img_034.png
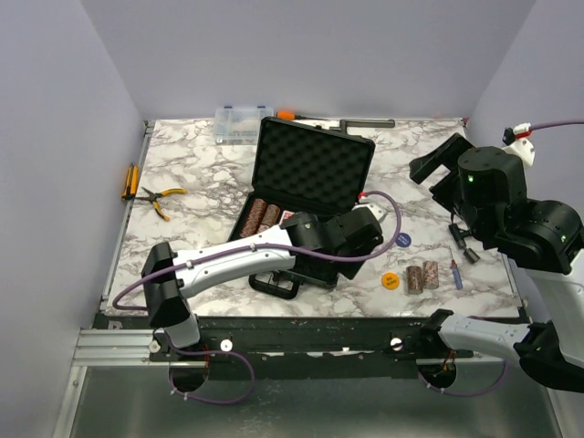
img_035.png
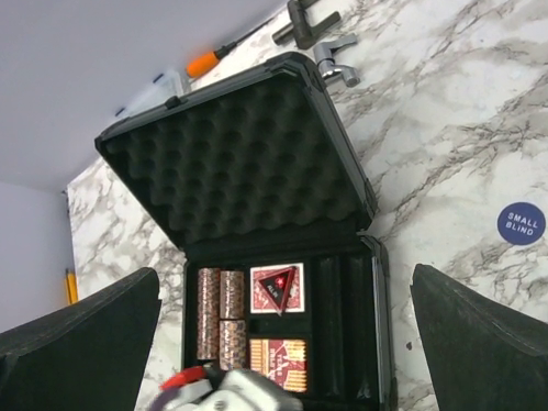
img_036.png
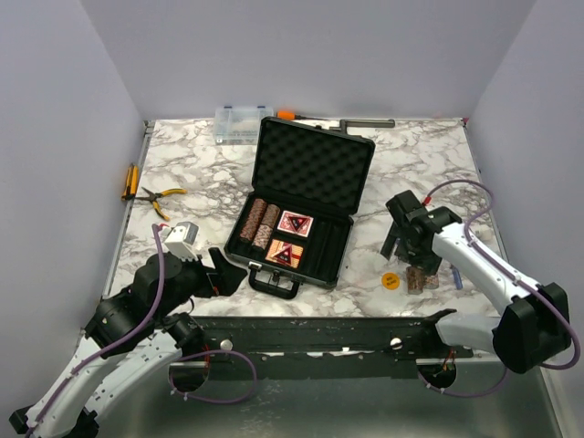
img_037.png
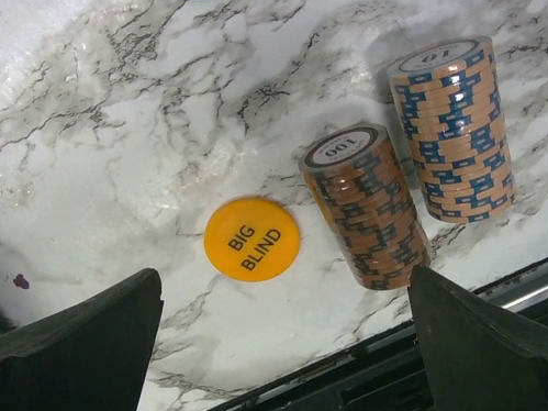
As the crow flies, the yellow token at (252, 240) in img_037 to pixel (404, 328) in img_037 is 11.4 cm.
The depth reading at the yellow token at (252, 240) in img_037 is 22.1 cm.
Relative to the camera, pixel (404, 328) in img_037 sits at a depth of 25.8 cm.
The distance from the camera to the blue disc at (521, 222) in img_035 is 45.4 cm.
